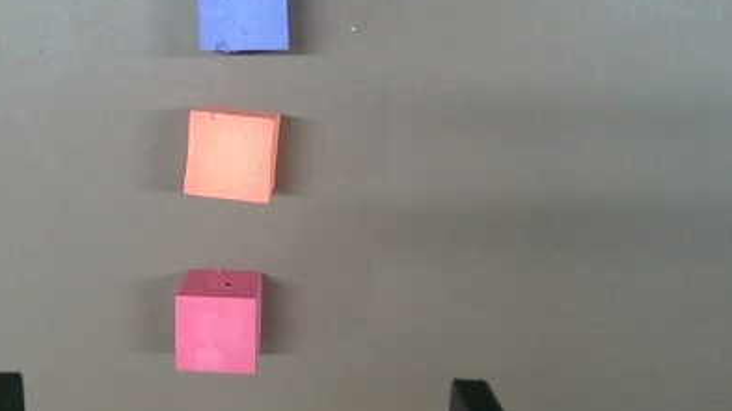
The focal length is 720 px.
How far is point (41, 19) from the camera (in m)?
0.561
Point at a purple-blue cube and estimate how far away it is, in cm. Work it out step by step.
Location: (243, 6)
Edge pixels: (198, 8), (289, 8)
Size in the image = 289 - 198 = 91 px
True size ≈ 6.3 cm
Distance = focal length · true size / size in the image = 720 · 6.3 / 91 = 49.8 cm
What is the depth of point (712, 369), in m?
0.583
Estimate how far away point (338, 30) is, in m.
0.555
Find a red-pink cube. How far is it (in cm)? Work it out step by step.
Location: (218, 322)
Edge pixels: (216, 373), (220, 271)
Size in the image = √((220 - 216)² + (373 - 271)²) = 102 px
True size ≈ 7.8 cm
Distance = focal length · true size / size in the image = 720 · 7.8 / 102 = 55.1 cm
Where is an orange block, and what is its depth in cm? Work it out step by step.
Location: (233, 157)
Edge pixels: (187, 152), (276, 159)
Size in the image = √((276 - 187)² + (159 - 152)²) = 89 px
True size ≈ 6.3 cm
Distance = focal length · true size / size in the image = 720 · 6.3 / 89 = 51.0 cm
